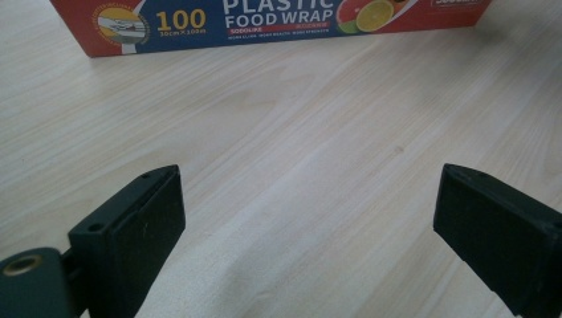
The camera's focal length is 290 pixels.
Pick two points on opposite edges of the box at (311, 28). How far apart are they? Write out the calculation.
Physical span ≈ 30.3 cm
Opposite edges: (69, 28), (442, 28)
Span in pixels = 442 − 69 = 373 px
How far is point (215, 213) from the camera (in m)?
0.168
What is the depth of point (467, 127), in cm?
20.7
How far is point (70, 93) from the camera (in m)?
0.205
